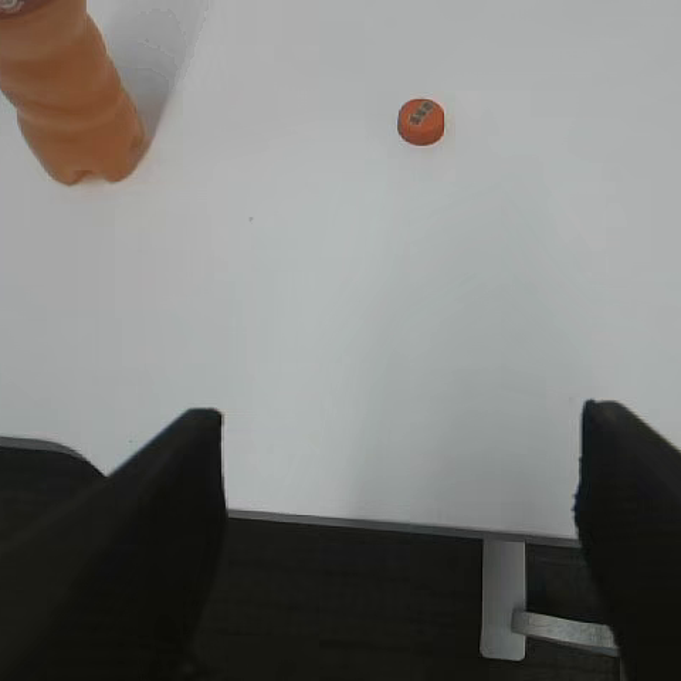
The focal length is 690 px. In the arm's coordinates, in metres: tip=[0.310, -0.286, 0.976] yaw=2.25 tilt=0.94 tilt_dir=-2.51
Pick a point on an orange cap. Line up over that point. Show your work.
Orange cap: pixel (420, 121)
Going straight down, the gripper lands at: (363, 612)
Gap right in the image ≈ 0.029 m
Gap up in the image ≈ 0.276 m
Image right, in the arm's axes = (cos(yaw), sin(yaw)) = (cos(2.25), sin(2.25)) = (-0.628, 0.778)
Image up, in the arm's axes = (-sin(yaw), cos(yaw)) = (-0.778, -0.628)
Move = gap right · image right + gap up · image up = 0.029 · (-0.628, 0.778) + 0.276 · (-0.778, -0.628) = (-0.233, -0.151) m
Target = tip + move = (0.310, -0.286) + (-0.233, -0.151) = (0.077, -0.437) m
Distance to move = √((-0.233)² + (-0.151)²) = 0.278 m
Lined up before moving (within 0.02 m)? 0.278 ≥ 0.02, so no
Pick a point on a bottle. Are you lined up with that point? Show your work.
Bottle: pixel (43, 48)
Going straight down, the gripper lands at: (363, 612)
Gap right in the image ≈ -0.156 m
Gap up in the image ≈ 0.232 m
Image right, in the arm's axes = (cos(yaw), sin(yaw)) = (cos(2.25), sin(2.25)) = (-0.628, 0.778)
Image up, in the arm's axes = (-sin(yaw), cos(yaw)) = (-0.778, -0.628)
Move = gap right · image right + gap up · image up = -0.156 · (-0.628, 0.778) + 0.232 · (-0.778, -0.628) = (-0.083, -0.267) m
Target = tip + move = (0.310, -0.286) + (-0.083, -0.267) = (0.227, -0.553) m
Distance to move = √((-0.083)² + (-0.267)²) = 0.280 m
Lined up (within 0.02 m)? 0.280 ≥ 0.02, so no
